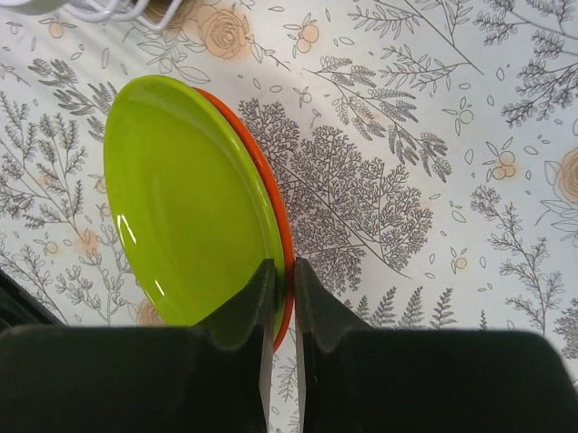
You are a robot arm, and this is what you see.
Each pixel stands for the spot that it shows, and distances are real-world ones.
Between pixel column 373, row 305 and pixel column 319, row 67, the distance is 6.3 inches.
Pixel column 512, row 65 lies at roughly 8.1 inches from the camera.
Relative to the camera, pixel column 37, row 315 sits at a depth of 11.0 inches.
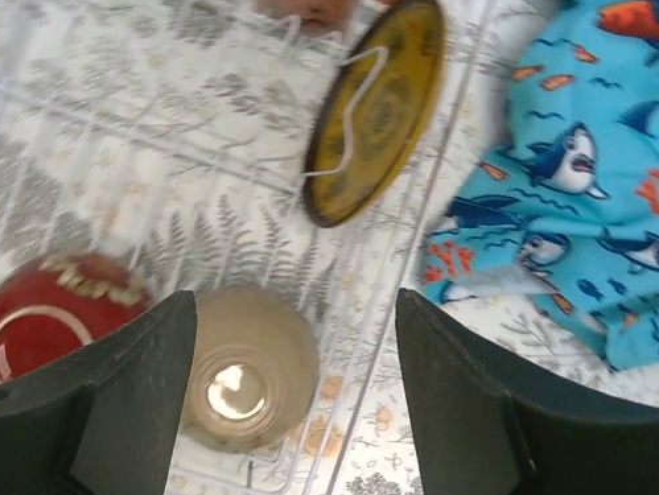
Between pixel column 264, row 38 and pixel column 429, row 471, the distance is 13.6 inches.
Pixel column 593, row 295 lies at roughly 14.3 inches from the camera.
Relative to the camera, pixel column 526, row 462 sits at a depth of 2.7 inches.
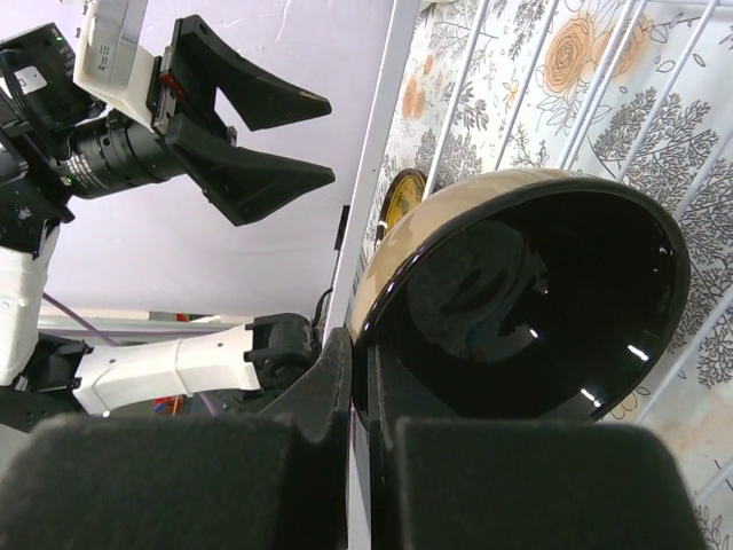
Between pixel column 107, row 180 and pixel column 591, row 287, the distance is 13.6 inches.
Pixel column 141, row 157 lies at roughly 13.0 inches from the camera.
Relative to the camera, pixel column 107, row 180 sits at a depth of 13.6 inches.
